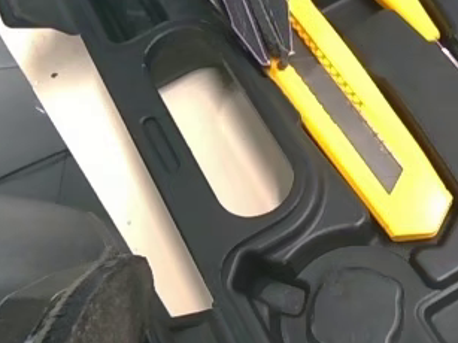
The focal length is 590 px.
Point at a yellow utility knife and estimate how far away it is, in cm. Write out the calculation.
Pixel: (349, 118)
Opposite edges: (307, 129), (375, 83)
Apparent size = √((375 - 307)² + (129 - 83)²) = 82 px
Physical size ≈ 2.7 cm
Depth = focal length × physical size / apparent size = 590 × 2.7 / 82 = 19.4 cm
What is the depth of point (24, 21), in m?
0.195
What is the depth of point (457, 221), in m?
0.183
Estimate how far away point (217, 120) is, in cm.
23.0
